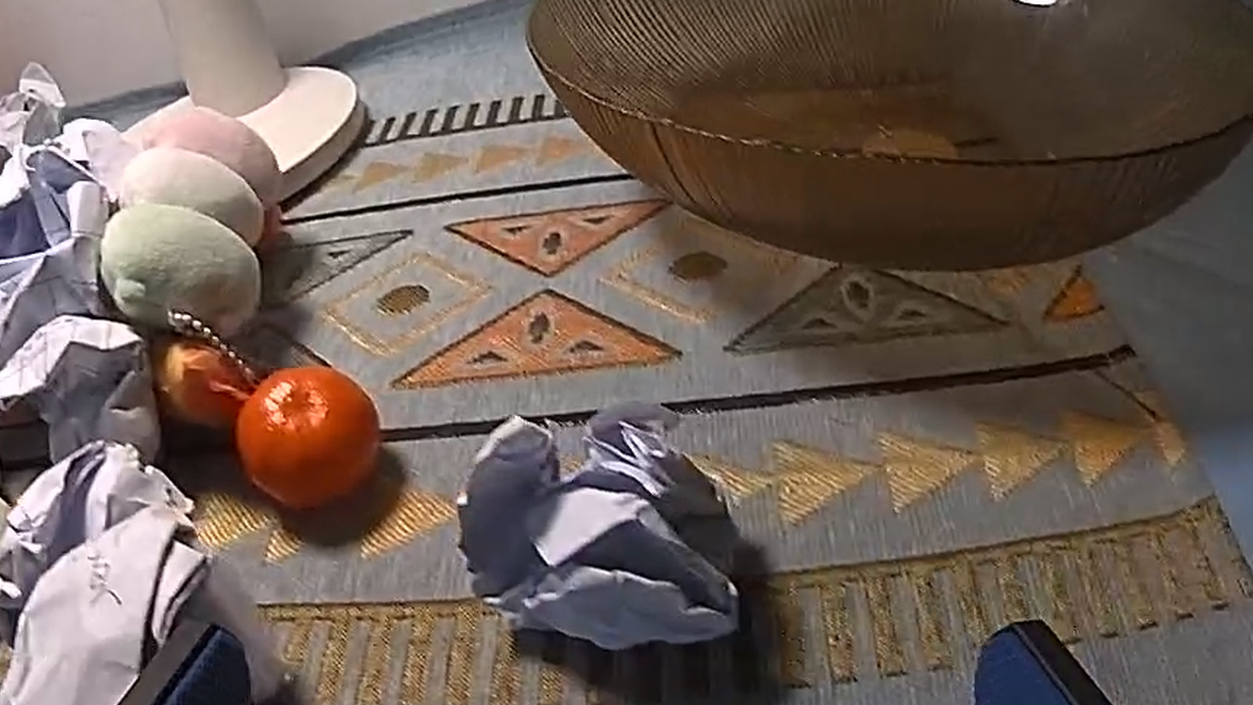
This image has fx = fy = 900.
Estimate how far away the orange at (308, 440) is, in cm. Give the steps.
Physical span: about 3.7 cm
Edge pixels: (308, 367), (308, 508)
Span in pixels = 508 - 367 = 141 px
Depth = focal length * physical span / span in pixels = 900 * 3.7 / 141 = 23.6 cm
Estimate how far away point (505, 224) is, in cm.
33.3
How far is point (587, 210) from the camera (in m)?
0.331
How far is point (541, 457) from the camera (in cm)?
18.3
